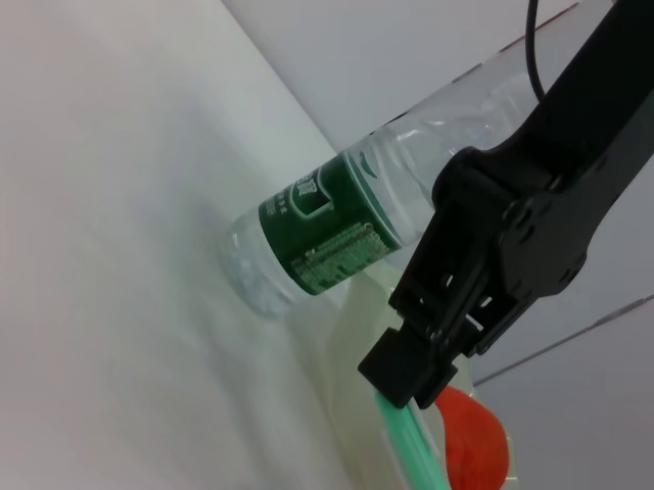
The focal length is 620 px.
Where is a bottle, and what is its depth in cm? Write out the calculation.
Location: (362, 206)
Opposite edges: (234, 286), (536, 100)
Size in pixels = √((536 - 234)² + (286 - 100)²) = 355 px
Physical size ≈ 17.1 cm
Depth = focal length · physical size / size in pixels = 620 · 17.1 / 355 = 29.9 cm
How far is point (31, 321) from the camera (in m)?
0.179
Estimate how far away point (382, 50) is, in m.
0.790
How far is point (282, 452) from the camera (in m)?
0.269
